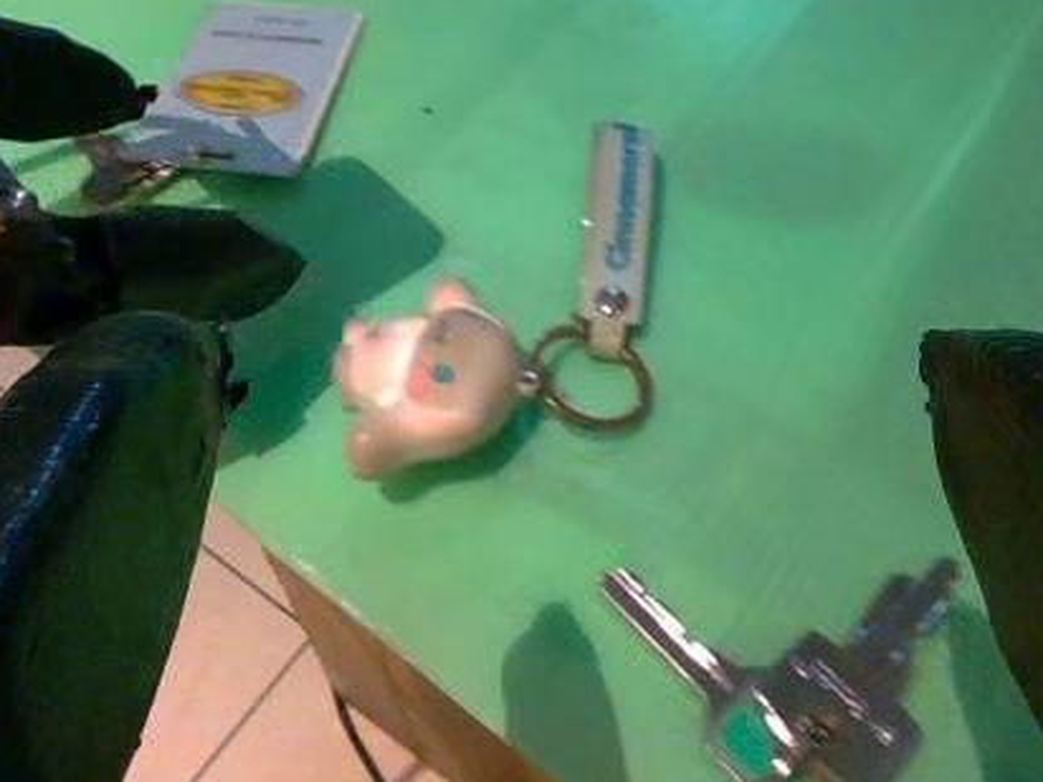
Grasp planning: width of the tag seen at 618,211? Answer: ~1.5 centimeters
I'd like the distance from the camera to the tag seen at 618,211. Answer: ~24.8 centimeters
